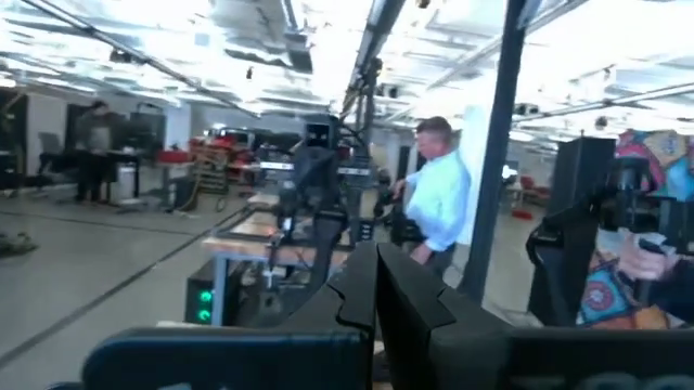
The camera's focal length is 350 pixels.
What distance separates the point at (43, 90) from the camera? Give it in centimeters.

about 479 cm

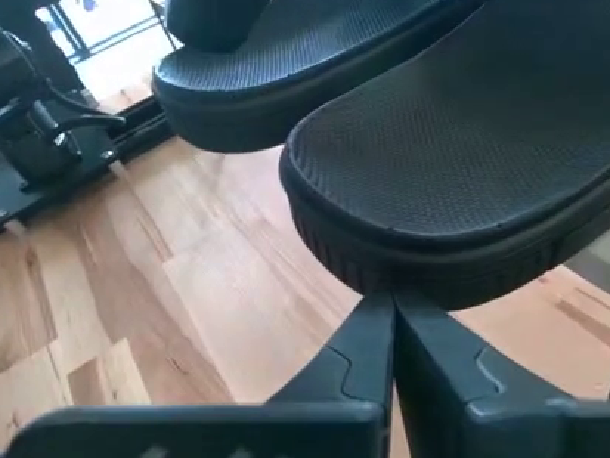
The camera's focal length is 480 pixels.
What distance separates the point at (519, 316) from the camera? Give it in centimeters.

about 27 cm

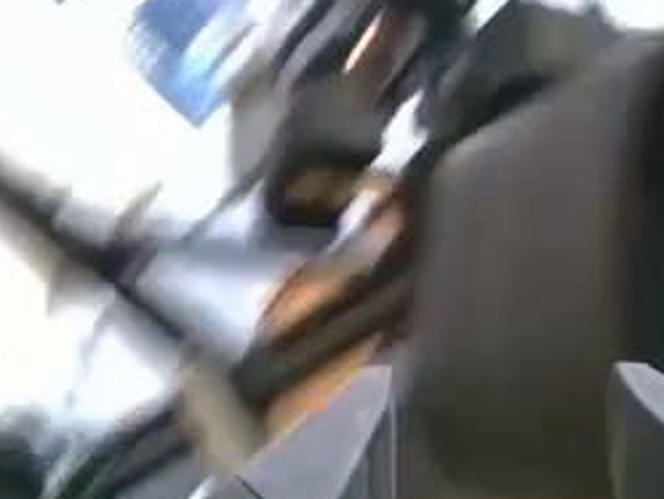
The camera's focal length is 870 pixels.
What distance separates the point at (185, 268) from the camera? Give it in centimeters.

about 75 cm

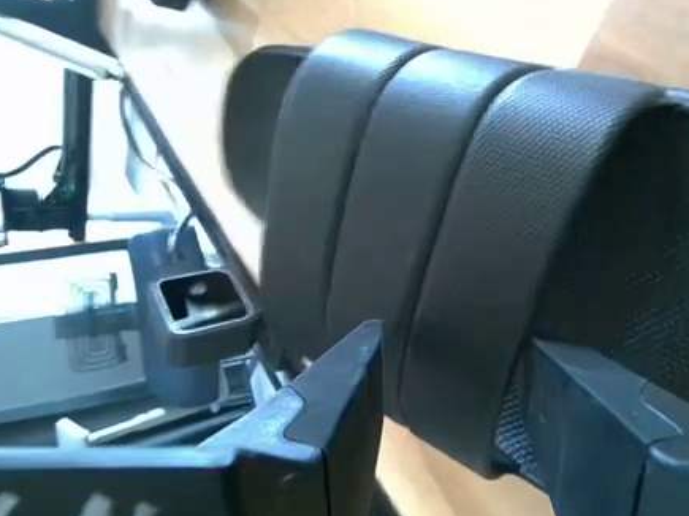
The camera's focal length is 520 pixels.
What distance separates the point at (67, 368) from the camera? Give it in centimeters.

about 165 cm

